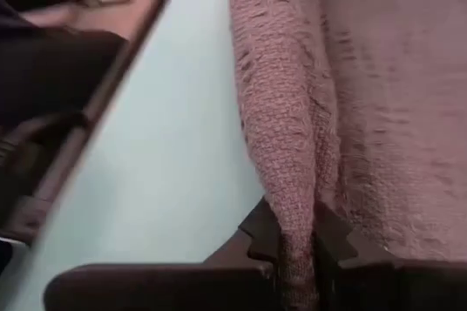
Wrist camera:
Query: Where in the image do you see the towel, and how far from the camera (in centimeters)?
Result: <297, 240>, 8 cm
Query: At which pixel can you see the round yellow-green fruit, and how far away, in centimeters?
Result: not in frame
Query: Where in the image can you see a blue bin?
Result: not in view
